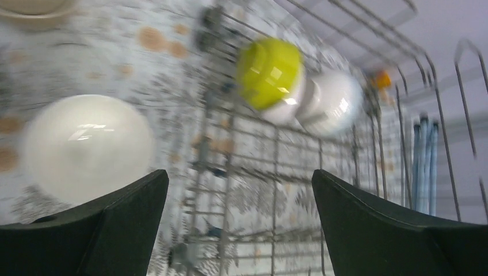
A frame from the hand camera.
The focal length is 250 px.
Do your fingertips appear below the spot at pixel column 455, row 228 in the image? Nope.
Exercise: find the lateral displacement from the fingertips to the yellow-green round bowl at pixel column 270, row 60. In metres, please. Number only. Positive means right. +0.035
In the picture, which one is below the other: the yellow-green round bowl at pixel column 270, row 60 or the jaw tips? The jaw tips.
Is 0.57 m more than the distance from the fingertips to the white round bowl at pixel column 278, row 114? Yep.
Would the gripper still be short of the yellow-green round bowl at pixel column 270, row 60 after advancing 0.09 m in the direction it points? Yep.
